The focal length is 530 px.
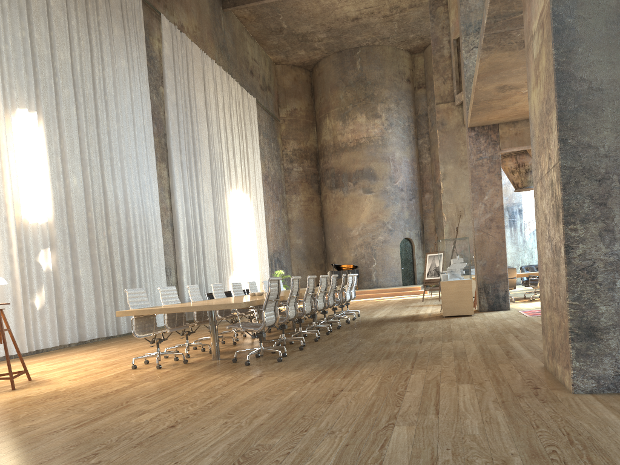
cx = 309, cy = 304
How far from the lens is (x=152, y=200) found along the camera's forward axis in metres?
13.7

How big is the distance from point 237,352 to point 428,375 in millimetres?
2668

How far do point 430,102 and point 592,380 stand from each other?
24357mm

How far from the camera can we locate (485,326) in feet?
28.0

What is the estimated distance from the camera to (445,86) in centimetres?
1780

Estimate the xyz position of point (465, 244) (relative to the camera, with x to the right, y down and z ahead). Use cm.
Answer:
(1402, -541, 4785)

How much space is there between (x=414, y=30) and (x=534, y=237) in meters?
10.6

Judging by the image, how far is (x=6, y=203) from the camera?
9123 millimetres

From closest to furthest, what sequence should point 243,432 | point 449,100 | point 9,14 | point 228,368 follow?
1. point 243,432
2. point 228,368
3. point 9,14
4. point 449,100

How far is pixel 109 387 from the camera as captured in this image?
5.53m

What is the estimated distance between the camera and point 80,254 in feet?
35.6

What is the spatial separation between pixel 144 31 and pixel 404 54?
1527cm

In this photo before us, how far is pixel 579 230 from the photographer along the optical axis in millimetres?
3688

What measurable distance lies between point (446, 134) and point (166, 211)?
961cm

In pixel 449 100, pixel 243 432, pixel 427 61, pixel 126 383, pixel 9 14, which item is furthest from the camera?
pixel 427 61

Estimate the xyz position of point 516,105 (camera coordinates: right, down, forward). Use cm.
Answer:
(380, -366, 979)

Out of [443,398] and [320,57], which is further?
[320,57]

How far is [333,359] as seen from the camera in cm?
622

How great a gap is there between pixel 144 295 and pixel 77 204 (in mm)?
4947

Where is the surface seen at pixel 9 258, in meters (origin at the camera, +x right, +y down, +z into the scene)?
(-5.16, -0.78, 9.13)

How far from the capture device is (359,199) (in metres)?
25.1

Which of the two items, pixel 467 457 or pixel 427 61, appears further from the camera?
pixel 427 61

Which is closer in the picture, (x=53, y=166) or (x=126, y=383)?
(x=126, y=383)
